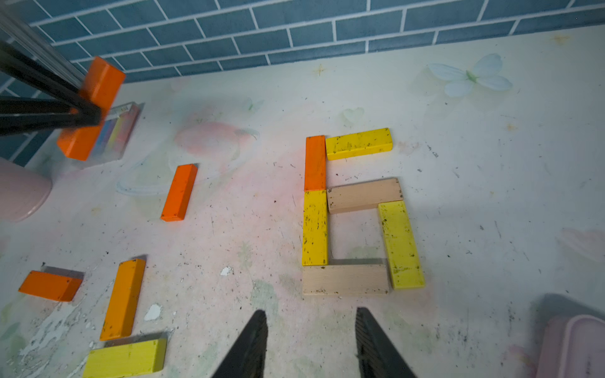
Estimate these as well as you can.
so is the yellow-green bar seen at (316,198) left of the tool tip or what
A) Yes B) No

B

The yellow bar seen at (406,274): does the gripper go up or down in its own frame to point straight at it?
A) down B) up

A

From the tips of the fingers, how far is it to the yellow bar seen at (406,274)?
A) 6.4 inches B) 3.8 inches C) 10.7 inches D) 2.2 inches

A

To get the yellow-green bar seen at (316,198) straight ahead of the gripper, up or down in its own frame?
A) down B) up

A

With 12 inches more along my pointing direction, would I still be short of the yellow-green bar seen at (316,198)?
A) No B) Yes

A

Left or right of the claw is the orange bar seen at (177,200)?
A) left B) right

A

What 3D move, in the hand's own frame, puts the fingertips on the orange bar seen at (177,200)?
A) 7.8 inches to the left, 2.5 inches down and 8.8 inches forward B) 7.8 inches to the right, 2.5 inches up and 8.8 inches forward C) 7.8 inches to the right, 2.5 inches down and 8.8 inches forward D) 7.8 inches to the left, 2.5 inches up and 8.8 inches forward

A

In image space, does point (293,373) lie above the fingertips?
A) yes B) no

B

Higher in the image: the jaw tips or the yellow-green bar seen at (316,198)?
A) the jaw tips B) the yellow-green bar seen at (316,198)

B

